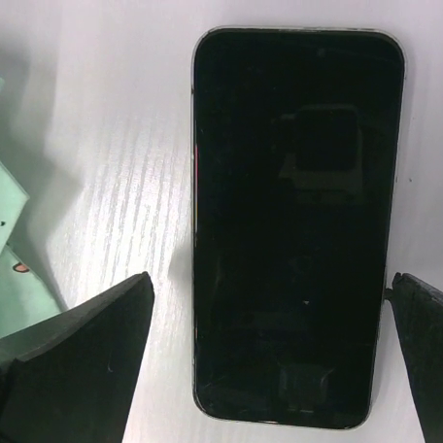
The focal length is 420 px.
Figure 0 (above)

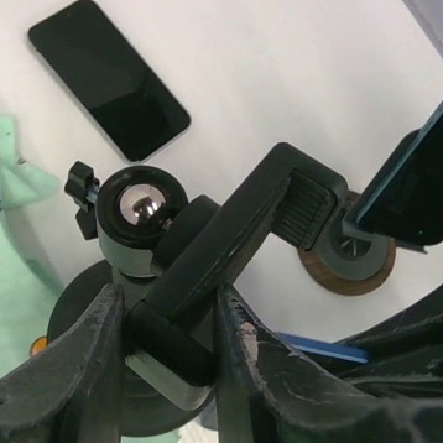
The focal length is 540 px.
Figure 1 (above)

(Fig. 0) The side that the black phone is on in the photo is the right.
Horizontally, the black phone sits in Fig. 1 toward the left.
